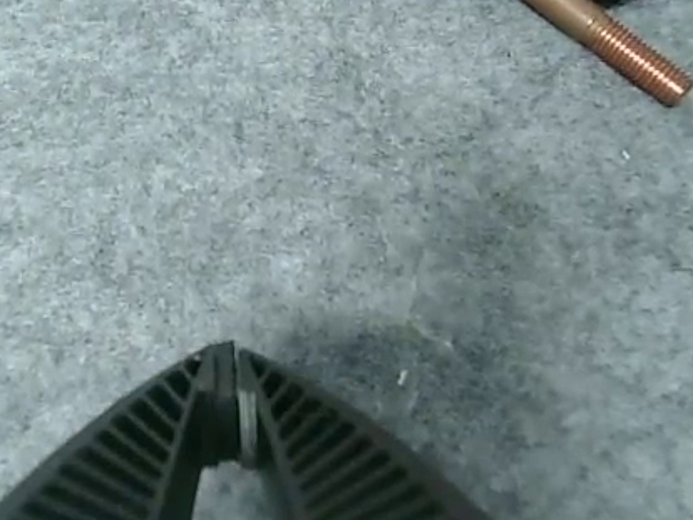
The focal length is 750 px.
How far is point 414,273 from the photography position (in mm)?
179

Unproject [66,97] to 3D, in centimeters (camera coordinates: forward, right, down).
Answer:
(19.5, -7.4, -4.3)

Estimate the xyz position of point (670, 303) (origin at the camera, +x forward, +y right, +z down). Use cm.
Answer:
(18.0, 7.3, 1.0)

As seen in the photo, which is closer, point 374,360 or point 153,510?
point 153,510

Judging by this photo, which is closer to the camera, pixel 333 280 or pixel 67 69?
pixel 333 280

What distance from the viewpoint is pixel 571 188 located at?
0.627 feet

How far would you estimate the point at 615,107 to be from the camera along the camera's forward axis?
0.201m

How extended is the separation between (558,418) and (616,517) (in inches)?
0.85

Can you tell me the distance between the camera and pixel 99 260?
17.6 cm

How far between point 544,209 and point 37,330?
12.4cm

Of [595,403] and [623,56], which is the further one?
[623,56]

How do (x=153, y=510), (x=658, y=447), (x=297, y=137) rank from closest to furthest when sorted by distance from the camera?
(x=153, y=510) → (x=658, y=447) → (x=297, y=137)

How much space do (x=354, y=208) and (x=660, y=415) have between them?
81 millimetres

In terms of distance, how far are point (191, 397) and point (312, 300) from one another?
65 mm

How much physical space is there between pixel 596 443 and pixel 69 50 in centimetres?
16.4

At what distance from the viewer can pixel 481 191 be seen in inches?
7.45

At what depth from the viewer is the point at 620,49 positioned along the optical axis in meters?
0.200

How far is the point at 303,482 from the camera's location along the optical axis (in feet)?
0.321

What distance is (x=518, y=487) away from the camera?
0.529 feet

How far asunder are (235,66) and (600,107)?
0.096 metres

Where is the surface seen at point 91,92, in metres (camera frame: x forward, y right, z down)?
(0.196, -0.068, -0.045)

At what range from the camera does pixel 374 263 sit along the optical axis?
0.590 feet

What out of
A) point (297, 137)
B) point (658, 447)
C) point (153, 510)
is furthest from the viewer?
point (297, 137)
